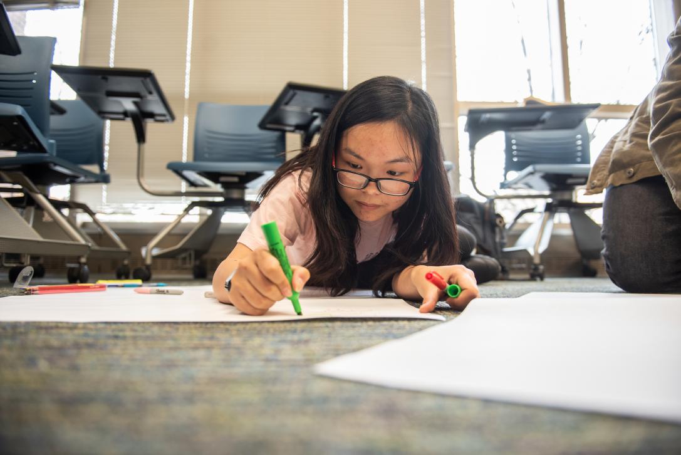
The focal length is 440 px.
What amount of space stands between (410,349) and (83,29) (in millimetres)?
3248

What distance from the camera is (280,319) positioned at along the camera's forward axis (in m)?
0.48

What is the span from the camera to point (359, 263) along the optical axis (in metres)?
0.98

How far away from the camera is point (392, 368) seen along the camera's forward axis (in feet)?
0.83

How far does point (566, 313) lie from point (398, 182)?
1.13 feet

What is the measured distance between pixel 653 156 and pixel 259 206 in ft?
2.64

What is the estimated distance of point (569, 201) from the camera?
2.20 meters

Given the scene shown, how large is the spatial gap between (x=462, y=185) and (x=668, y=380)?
2.61 metres

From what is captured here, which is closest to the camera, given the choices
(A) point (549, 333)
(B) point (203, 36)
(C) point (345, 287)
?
(A) point (549, 333)

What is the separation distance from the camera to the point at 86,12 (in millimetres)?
2756

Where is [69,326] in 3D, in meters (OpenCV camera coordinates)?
(-0.26, 0.10, 0.42)

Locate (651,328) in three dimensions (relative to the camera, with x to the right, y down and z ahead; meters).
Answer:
(0.28, 0.09, 0.39)

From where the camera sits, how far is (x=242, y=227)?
2725 millimetres

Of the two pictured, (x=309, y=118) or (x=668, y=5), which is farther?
(x=668, y=5)

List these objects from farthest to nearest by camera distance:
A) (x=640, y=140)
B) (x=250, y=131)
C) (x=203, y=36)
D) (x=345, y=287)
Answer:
(x=203, y=36)
(x=250, y=131)
(x=640, y=140)
(x=345, y=287)

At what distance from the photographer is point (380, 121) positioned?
754 mm

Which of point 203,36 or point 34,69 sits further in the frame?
point 203,36

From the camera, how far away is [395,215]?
90 cm

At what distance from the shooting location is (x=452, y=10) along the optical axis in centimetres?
290

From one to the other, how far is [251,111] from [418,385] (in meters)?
2.29

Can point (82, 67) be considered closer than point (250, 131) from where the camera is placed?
Yes

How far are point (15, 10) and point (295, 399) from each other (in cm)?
348

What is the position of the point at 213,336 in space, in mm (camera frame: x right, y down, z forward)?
(-111, 96, 384)
